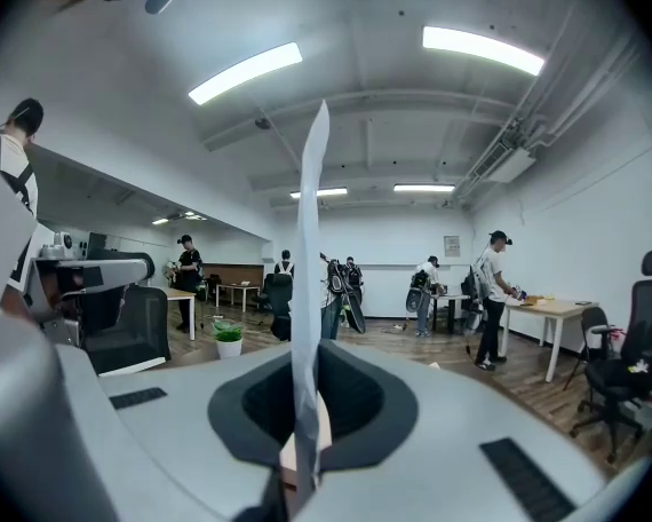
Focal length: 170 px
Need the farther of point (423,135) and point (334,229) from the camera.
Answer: point (334,229)
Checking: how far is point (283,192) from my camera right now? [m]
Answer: around 4.33 m
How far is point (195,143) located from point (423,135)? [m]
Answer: around 3.95 m
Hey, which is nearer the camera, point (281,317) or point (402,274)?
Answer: point (281,317)
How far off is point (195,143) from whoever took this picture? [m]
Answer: around 2.21 m
